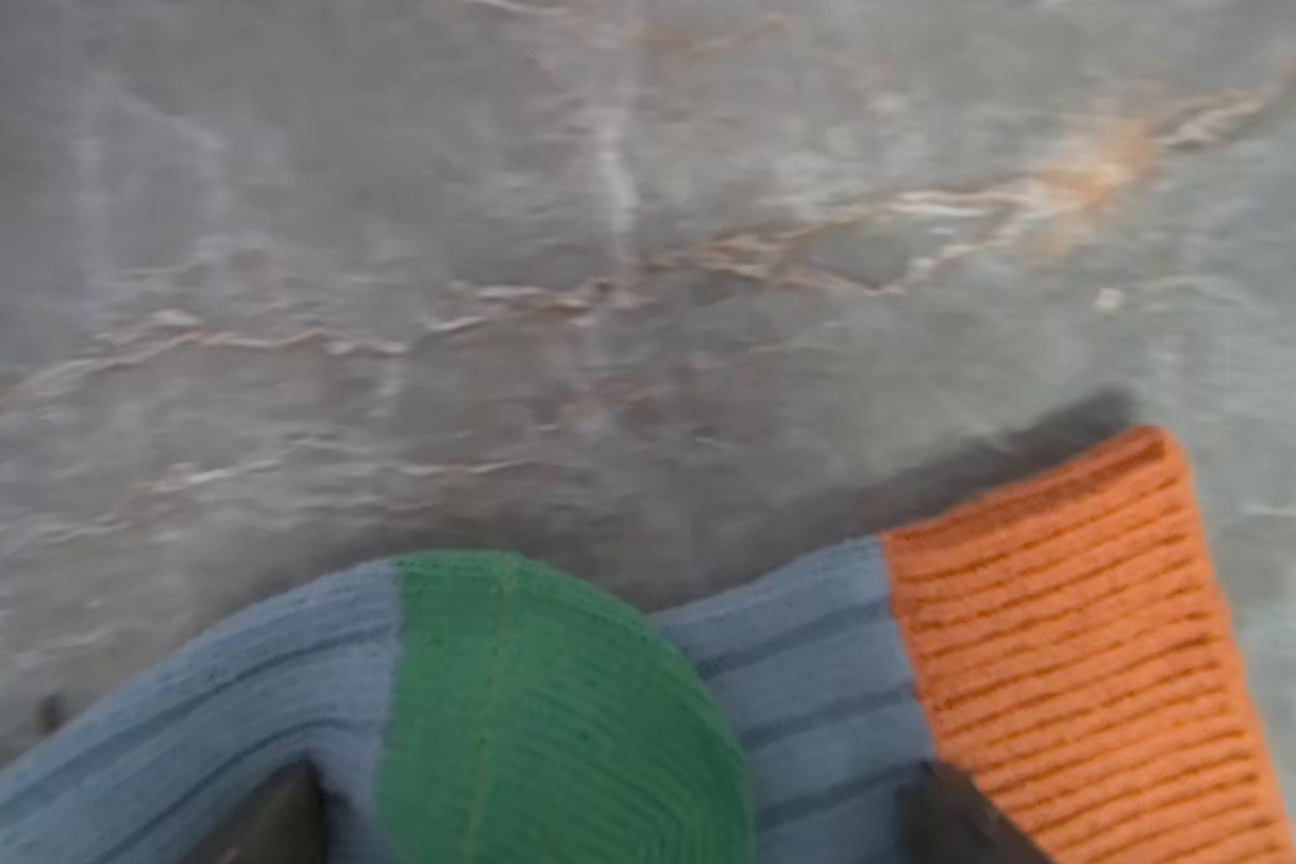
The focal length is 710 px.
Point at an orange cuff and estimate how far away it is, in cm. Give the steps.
Location: (1057, 597)
Endpoints: (958, 765), (1241, 679)
Size in the image = sqrt((1241 - 958)^2 + (765 - 679)^2) = 296 px
Physical size ≈ 3.8 cm
Distance from the camera = focal length * physical size / size in the image = 710 * 3.8 / 296 = 9.1 cm
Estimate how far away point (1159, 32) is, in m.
0.091
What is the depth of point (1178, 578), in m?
0.092
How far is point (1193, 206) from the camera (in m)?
0.094
